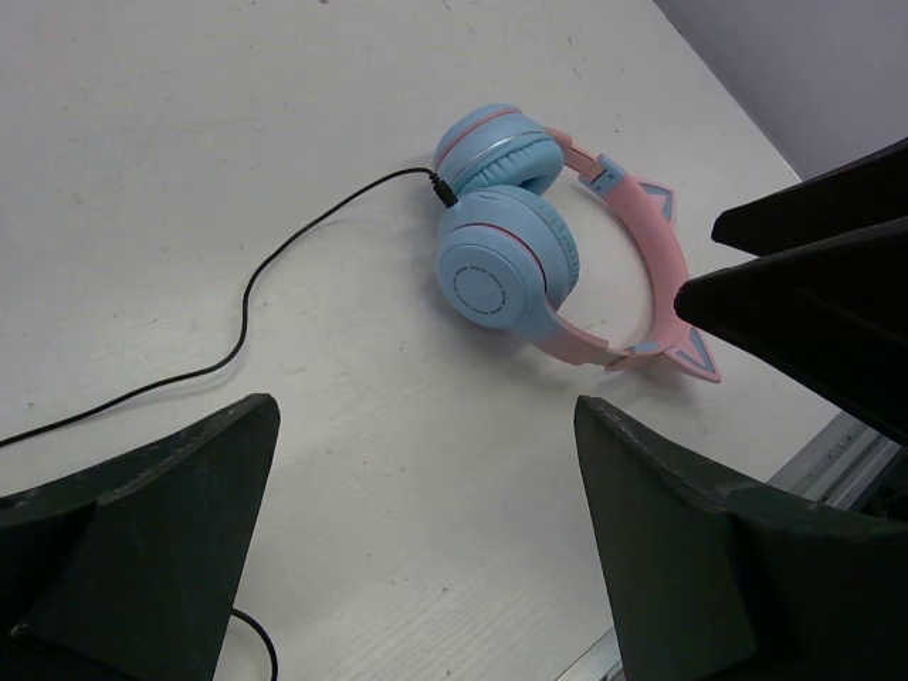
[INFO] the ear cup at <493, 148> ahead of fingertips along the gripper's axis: 8.6 inches
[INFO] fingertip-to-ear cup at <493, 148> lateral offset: 1.3 inches right
